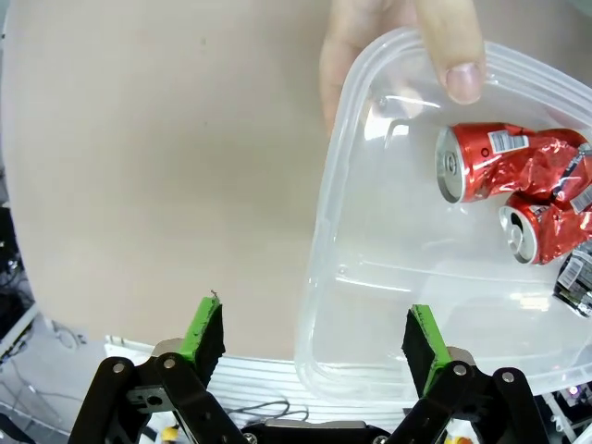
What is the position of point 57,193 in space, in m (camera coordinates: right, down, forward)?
(-0.325, -0.045, 0.376)

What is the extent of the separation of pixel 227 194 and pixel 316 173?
10.5 cm

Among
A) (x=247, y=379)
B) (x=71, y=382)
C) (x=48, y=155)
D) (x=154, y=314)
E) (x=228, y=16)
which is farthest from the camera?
(x=71, y=382)

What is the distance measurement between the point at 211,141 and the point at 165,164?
6.2 cm

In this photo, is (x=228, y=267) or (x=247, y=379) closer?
(x=228, y=267)

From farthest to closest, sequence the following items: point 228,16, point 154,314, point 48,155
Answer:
point 154,314 > point 48,155 > point 228,16

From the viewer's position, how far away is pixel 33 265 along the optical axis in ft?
1.394

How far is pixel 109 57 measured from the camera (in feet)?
1.018

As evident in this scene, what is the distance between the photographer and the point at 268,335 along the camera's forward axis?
463mm

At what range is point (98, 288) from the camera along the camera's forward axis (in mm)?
436

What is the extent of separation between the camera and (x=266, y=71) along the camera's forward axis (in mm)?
324

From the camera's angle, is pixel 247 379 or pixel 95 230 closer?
pixel 95 230

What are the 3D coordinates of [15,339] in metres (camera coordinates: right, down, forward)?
(-1.522, 0.613, 1.279)

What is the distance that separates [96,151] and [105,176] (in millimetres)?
34

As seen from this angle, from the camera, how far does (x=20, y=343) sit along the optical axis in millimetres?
1374

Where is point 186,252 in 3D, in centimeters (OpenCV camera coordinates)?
(-13.9, 3.2, 41.0)

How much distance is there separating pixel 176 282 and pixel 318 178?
9.20 inches

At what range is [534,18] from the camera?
28.1 centimetres

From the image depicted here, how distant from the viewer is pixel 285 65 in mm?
322

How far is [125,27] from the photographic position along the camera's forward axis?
0.297 meters

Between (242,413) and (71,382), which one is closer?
(242,413)

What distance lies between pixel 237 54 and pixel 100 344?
6.301 ft

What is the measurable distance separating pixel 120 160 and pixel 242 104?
6.46 inches
